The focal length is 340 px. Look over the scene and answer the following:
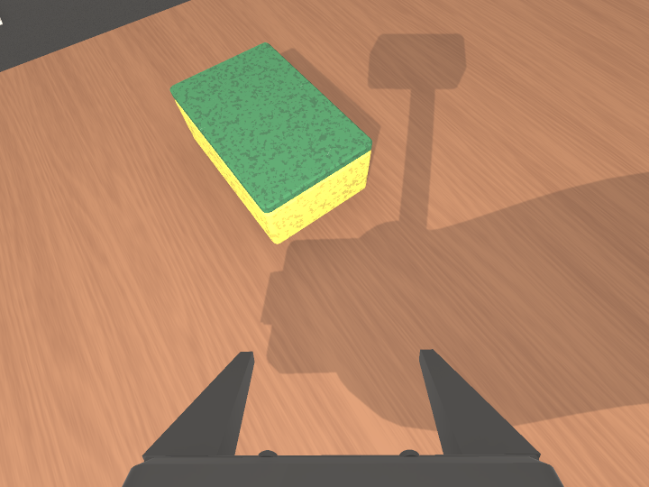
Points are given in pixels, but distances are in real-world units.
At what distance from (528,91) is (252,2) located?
241 mm

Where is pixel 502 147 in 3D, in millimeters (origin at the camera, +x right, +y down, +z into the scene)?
(117, -63, 222)

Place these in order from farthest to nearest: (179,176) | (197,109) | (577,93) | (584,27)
(584,27)
(577,93)
(179,176)
(197,109)

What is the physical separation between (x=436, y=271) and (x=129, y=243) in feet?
0.576

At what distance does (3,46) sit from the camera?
5.556ft

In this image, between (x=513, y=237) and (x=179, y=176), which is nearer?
(x=513, y=237)

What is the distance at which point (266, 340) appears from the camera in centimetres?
17.1

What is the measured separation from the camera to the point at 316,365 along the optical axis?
16.5 cm

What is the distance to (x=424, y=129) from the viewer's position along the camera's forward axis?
0.230 metres

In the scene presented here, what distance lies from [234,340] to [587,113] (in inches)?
10.77

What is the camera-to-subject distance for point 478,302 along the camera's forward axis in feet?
0.581

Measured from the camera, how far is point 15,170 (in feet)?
0.727

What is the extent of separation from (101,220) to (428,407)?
0.208 metres

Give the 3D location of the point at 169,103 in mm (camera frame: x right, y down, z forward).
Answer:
(-113, -102, 246)

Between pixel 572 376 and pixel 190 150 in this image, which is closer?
pixel 572 376

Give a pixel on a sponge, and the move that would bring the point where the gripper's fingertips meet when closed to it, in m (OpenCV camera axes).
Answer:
(275, 139), offset (-0.030, -0.098, 0.043)

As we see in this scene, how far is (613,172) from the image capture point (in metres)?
0.212

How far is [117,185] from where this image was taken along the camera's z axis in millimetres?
215
